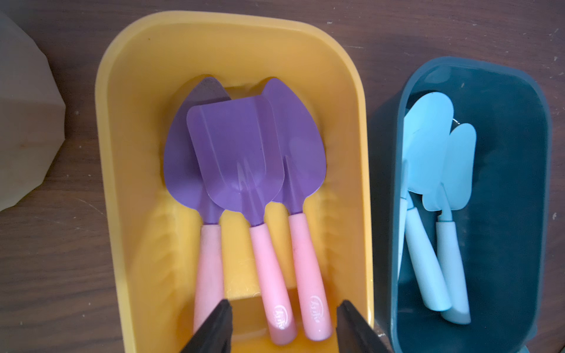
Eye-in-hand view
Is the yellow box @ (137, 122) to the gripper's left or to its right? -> Left.
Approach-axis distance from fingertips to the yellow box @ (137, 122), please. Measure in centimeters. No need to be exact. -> 7 cm.
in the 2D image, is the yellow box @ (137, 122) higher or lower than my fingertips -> Higher.
